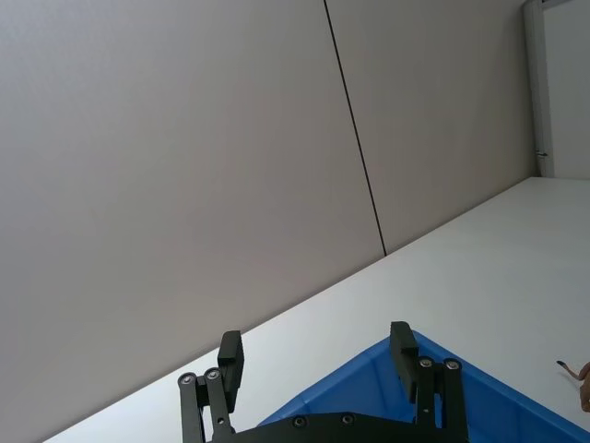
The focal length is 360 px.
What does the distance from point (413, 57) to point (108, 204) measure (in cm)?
52.5

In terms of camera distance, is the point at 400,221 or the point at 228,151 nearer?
the point at 228,151

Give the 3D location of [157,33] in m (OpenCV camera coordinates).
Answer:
(-0.170, -0.222, 0.440)

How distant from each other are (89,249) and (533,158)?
868 millimetres

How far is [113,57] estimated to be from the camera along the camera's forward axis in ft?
1.387

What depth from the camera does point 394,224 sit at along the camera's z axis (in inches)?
25.81

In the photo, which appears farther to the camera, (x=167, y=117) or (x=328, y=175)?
(x=328, y=175)

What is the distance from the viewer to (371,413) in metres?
0.331

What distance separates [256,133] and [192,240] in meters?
0.173

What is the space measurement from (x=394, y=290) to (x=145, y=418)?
1.222ft

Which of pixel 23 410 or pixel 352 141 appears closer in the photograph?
pixel 23 410

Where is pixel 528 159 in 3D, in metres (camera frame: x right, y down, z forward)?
(0.510, -0.125, 0.790)

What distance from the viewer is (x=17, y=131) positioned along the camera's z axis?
392 millimetres

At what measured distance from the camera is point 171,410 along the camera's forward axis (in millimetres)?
432

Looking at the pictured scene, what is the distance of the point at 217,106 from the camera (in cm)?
48.4

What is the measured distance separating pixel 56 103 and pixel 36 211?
0.124 m

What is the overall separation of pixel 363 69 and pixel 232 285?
15.39 inches

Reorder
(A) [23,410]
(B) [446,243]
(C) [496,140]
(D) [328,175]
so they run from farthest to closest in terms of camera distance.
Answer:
(C) [496,140], (B) [446,243], (D) [328,175], (A) [23,410]

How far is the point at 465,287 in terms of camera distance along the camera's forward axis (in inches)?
20.02

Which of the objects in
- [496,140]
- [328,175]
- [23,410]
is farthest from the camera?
[496,140]

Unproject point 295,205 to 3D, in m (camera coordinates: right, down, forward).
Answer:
(-0.002, -0.016, 0.558)

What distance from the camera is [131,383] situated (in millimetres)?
476

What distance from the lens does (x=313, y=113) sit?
54.9 cm
